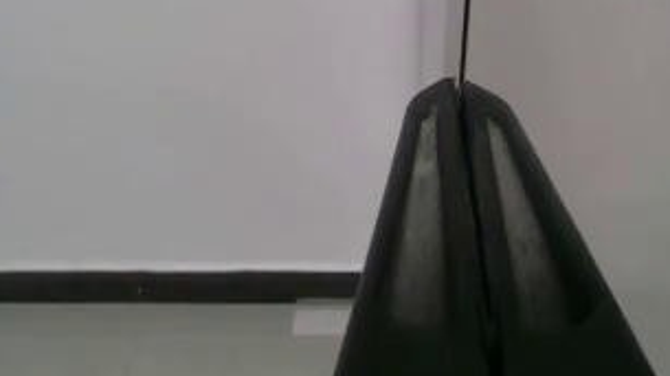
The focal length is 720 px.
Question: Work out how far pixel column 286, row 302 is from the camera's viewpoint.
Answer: 109.1 centimeters

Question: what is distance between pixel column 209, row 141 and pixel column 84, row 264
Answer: 32.8 centimeters

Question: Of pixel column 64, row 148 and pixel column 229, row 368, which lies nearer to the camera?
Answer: pixel column 64, row 148

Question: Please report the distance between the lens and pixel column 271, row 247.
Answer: 101.9 centimeters

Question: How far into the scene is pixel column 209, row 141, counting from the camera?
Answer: 87.3 centimeters

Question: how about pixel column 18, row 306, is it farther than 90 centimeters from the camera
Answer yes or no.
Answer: yes

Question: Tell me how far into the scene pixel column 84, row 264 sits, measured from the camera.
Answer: 106.5 centimeters

